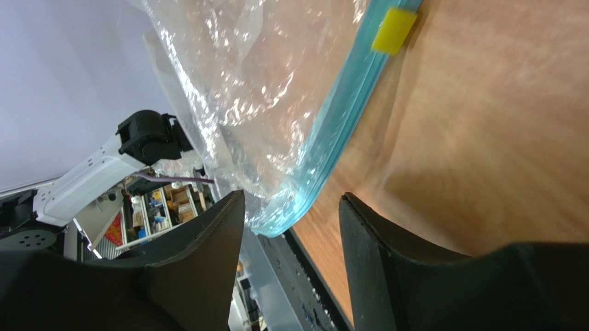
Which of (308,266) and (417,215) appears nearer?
(417,215)

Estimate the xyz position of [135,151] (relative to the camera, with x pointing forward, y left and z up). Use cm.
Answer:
(48.6, 25.6, 2.2)

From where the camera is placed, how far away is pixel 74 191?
51.0 cm

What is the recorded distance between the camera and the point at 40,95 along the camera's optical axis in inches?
26.62

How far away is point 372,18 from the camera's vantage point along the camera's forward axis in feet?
0.32

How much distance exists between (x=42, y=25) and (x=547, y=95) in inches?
32.13

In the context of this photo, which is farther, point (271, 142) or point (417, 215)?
point (271, 142)

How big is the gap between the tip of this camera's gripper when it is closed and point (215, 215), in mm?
49

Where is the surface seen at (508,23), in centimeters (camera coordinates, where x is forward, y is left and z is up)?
(7.4, -5.5, 3.6)

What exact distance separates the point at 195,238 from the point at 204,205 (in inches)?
197.89

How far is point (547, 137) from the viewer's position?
0.07 m

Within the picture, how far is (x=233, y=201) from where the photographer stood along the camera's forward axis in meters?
0.13

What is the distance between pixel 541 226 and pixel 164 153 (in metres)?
0.51

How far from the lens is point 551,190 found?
3.02 inches

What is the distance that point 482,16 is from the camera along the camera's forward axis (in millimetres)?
79

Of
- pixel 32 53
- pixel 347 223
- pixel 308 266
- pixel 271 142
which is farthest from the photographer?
pixel 32 53

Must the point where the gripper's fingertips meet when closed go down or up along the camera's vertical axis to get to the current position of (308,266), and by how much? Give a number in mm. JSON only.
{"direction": "down", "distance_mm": 87}

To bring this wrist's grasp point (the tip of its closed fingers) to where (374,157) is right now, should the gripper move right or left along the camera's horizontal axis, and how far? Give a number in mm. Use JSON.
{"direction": "right", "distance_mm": 41}

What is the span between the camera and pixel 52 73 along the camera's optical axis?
659mm

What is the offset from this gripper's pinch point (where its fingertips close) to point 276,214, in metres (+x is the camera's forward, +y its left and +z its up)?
(0.049, 0.009, -0.016)

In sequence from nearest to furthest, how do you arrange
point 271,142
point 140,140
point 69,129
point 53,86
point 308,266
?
point 271,142
point 308,266
point 140,140
point 53,86
point 69,129

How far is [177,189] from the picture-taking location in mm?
4984

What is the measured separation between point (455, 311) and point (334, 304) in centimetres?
24.0

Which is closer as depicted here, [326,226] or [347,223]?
[347,223]

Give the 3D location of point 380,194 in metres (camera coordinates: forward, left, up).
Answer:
(0.147, -0.044, -0.015)

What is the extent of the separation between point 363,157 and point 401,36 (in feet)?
0.21

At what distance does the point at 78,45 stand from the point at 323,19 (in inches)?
28.49
